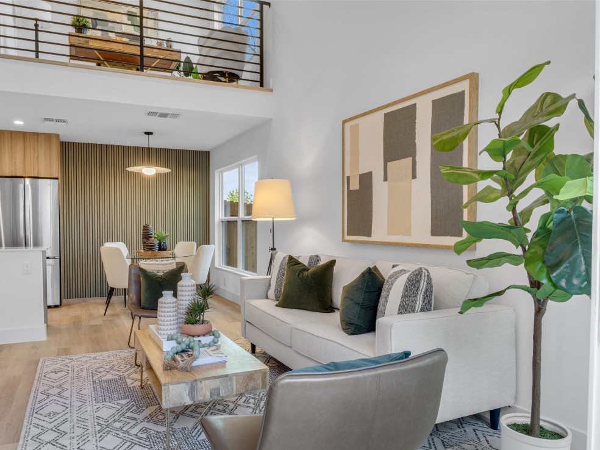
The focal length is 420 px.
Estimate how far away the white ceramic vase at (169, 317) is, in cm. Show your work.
Edges: (164, 291), (165, 338)
Real size ≈ 30.0 cm
Size in pixels = √((165 - 164)² + (338 - 291)²) = 47 px
Depth = focal length · real size / size in pixels = 420 · 30.0 / 47 = 268.1 cm
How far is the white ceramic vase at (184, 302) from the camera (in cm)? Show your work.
Edges: (185, 272), (181, 332)
Real size ≈ 38.2 cm
Size in pixels = √((185 - 181)² + (332 - 272)²) = 60 px
Depth = focal length · real size / size in pixels = 420 · 38.2 / 60 = 267.4 cm
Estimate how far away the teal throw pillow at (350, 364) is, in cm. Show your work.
Edges: (287, 373), (411, 355)
Real size ≈ 36.1 cm
Size in pixels = √((411 - 287)² + (373 - 355)²) = 125 px
Depth = focal length · real size / size in pixels = 420 · 36.1 / 125 = 121.3 cm
